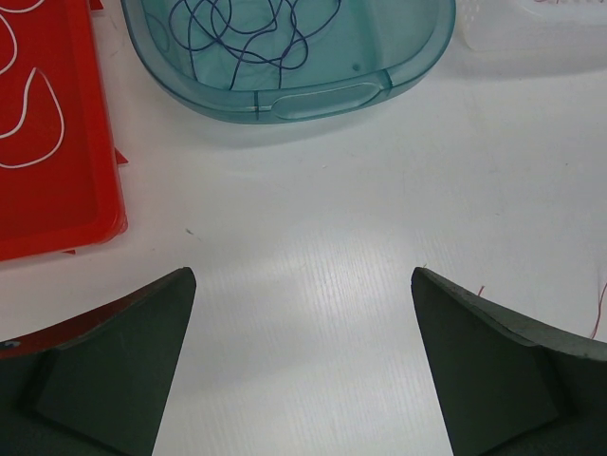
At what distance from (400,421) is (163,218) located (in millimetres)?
273

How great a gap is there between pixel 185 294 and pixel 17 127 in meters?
0.250

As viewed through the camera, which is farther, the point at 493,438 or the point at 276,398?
the point at 276,398

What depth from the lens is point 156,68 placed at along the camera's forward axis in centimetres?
25.5

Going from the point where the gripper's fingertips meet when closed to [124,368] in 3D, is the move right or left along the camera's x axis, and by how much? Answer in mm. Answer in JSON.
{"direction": "left", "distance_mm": 44}

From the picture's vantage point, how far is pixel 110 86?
33.2 cm

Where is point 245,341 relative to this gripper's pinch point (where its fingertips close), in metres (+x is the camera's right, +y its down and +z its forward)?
(-0.050, 0.074, 0.167)

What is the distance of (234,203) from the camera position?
1.088ft

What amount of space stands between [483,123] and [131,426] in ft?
1.297

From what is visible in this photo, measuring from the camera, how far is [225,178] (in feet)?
1.095

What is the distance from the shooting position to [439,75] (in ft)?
1.238

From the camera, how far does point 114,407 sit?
89 millimetres

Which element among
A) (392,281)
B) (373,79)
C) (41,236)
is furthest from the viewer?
(392,281)

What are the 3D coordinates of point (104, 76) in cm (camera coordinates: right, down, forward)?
(-18.1, -14.2, 33.2)

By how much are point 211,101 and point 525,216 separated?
0.315 metres

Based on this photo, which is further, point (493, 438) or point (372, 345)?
point (372, 345)

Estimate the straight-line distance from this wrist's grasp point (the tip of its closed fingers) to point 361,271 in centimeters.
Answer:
19.7

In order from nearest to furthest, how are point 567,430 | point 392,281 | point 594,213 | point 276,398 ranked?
point 567,430 < point 276,398 < point 392,281 < point 594,213

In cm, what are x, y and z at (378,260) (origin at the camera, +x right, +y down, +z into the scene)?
(6.7, 2.5, 34.2)

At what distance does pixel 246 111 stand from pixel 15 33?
235 millimetres

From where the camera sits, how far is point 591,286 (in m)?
0.367

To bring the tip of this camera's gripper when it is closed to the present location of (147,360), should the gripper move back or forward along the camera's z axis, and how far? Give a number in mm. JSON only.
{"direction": "back", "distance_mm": 43}

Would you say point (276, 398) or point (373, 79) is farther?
point (276, 398)

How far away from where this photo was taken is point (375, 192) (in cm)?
35.0

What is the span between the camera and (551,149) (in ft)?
1.256

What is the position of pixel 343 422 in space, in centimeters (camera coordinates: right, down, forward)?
(3.3, 16.2, 31.8)

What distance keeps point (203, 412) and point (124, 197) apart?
0.193 m
